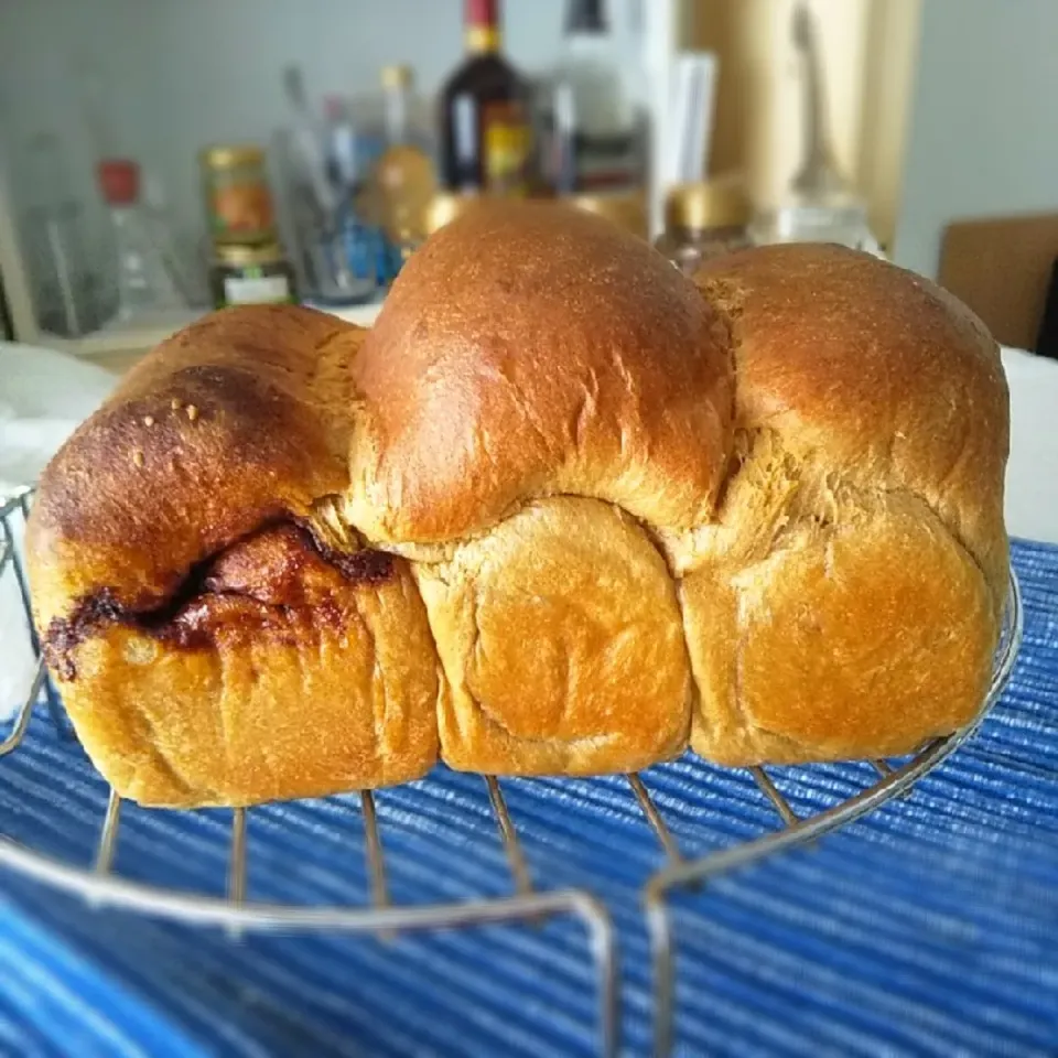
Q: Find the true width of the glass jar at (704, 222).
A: roughly 0.2 ft
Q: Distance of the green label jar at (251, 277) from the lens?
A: roughly 4.2 ft
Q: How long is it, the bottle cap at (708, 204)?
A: roughly 0.2 ft
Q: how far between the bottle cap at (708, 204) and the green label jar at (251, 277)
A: roughly 1.2 ft
